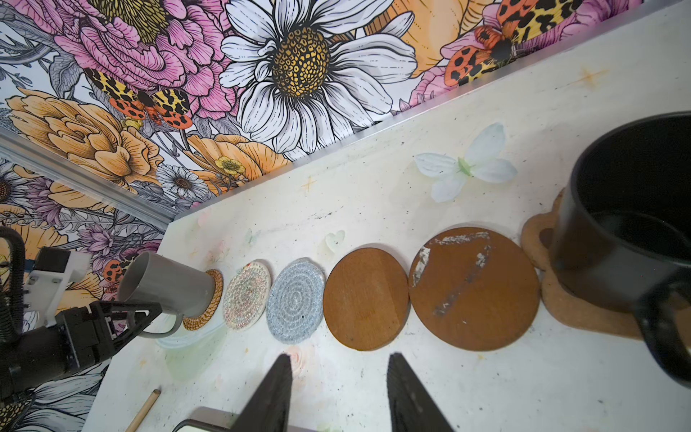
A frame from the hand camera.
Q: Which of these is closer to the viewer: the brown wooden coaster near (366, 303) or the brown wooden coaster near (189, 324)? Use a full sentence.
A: Between the brown wooden coaster near (366, 303) and the brown wooden coaster near (189, 324), the one more in the foreground is the brown wooden coaster near (366, 303).
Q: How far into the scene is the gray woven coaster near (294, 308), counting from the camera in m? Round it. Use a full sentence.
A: Measured from the camera, the gray woven coaster near (294, 308) is 0.33 m away.
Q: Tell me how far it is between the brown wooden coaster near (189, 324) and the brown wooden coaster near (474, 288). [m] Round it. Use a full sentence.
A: Going straight from the brown wooden coaster near (189, 324) to the brown wooden coaster near (474, 288) covers 0.47 m.
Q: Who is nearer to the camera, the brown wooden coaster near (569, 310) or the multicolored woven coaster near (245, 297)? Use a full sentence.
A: The brown wooden coaster near (569, 310) and the multicolored woven coaster near (245, 297) differ in depth, and the closer of them is the brown wooden coaster.
